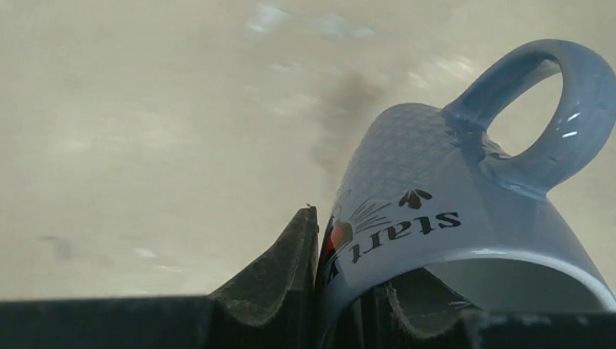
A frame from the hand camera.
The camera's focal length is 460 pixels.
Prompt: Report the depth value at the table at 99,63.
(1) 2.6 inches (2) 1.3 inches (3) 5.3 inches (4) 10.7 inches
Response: (4)

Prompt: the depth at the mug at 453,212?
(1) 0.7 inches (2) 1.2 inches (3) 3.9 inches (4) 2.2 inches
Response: (3)

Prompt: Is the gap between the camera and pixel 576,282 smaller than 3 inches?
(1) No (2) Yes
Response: (1)

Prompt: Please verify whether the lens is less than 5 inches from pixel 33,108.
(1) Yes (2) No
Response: (2)

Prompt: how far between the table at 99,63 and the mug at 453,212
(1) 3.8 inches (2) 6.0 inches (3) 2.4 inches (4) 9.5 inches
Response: (4)

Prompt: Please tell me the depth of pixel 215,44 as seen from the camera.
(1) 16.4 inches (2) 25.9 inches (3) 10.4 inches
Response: (3)

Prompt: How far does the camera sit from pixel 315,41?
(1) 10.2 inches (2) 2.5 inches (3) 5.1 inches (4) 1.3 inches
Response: (1)

